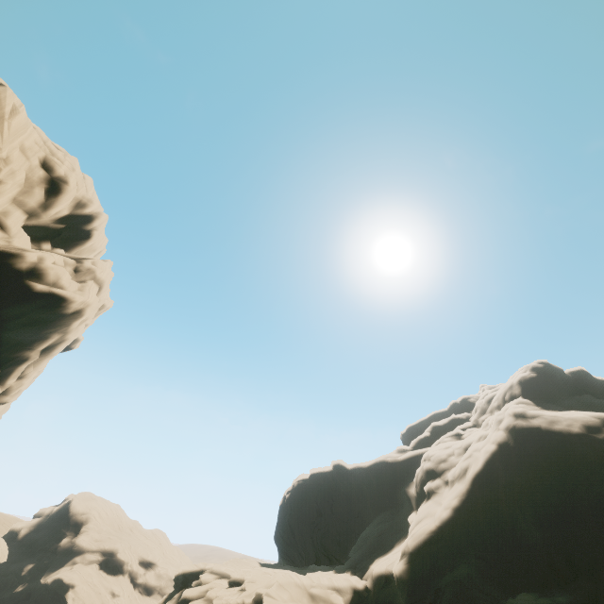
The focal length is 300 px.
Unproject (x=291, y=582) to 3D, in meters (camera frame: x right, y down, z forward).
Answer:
(-0.81, 20.93, 22.52)

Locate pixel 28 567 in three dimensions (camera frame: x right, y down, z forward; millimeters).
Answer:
(-57900, 56300, 64000)

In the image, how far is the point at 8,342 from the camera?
25.1 meters

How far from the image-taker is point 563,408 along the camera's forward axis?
31578 mm

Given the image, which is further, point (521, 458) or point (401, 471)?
point (401, 471)

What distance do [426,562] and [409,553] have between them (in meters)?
1.34

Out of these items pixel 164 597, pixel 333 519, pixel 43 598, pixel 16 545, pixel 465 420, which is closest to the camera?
pixel 164 597

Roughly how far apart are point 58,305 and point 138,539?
85.9 metres

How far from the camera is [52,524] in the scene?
244 ft

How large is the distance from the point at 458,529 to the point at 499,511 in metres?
3.76

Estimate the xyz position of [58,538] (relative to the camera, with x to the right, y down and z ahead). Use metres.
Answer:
(-57.18, 55.63, 71.06)

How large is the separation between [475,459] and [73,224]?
4390 cm

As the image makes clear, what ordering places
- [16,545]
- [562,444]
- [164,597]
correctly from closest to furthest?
[562,444]
[164,597]
[16,545]

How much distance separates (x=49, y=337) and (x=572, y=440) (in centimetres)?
4638

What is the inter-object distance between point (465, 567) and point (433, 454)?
47.7ft

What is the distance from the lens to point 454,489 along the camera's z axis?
88.4ft

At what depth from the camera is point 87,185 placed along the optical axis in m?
28.9

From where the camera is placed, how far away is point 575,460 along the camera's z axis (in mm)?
23906

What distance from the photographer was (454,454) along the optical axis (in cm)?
3331

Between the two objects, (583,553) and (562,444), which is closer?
(583,553)

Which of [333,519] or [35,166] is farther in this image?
[333,519]

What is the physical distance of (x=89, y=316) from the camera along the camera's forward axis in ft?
98.8

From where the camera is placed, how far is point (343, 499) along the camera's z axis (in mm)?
42000
